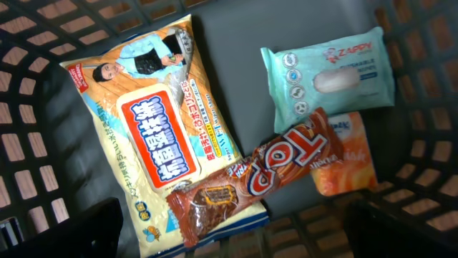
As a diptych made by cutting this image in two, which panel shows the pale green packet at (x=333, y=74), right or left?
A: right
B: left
A: right
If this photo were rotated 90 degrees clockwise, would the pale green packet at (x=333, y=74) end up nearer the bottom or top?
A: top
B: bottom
B: bottom
